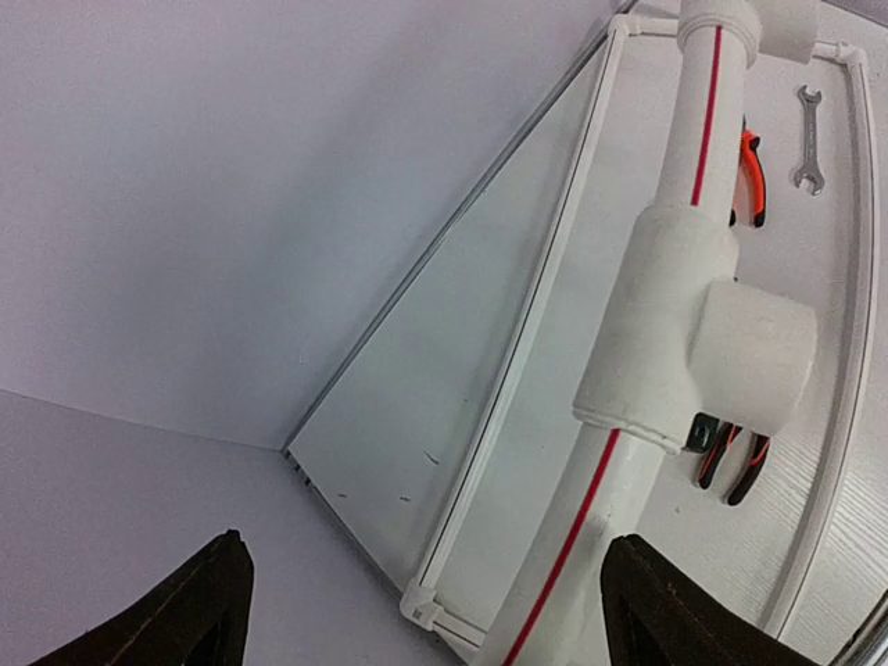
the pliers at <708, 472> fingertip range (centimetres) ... 41.8
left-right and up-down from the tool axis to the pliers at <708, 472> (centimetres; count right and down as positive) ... 27.3, 21.2
